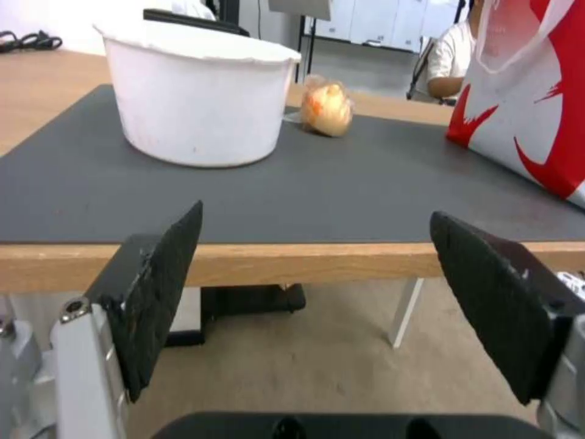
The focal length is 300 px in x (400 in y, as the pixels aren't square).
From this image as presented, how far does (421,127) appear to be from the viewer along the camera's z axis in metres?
0.663

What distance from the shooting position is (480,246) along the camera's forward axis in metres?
0.100

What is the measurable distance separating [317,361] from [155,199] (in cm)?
100.8

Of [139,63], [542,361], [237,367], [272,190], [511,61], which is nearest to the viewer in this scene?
[542,361]

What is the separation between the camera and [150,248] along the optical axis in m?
0.093

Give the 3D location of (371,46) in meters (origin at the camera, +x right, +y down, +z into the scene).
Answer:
(0.785, -1.295, 2.921)

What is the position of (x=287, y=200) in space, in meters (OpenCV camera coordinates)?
(-0.005, -0.016, 0.319)

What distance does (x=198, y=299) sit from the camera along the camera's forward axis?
1082 millimetres

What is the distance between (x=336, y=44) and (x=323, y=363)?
2.571 metres

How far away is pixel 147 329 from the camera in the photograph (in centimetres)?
8.9

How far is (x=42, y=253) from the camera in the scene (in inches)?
8.57

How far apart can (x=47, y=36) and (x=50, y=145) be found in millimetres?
522

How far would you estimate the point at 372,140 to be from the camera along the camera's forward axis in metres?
0.520

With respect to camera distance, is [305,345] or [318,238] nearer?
[318,238]

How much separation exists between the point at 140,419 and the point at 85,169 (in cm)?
84.0

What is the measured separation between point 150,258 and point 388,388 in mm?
1212

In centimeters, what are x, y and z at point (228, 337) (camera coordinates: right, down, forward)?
(-25.3, 35.1, 117.7)

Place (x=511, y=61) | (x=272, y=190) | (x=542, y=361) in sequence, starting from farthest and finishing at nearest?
(x=511, y=61) → (x=272, y=190) → (x=542, y=361)

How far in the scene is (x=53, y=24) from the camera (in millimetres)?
689

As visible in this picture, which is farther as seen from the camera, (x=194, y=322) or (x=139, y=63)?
(x=194, y=322)

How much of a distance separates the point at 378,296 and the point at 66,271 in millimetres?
1440

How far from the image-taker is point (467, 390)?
1179 mm

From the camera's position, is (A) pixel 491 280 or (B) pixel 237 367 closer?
(A) pixel 491 280
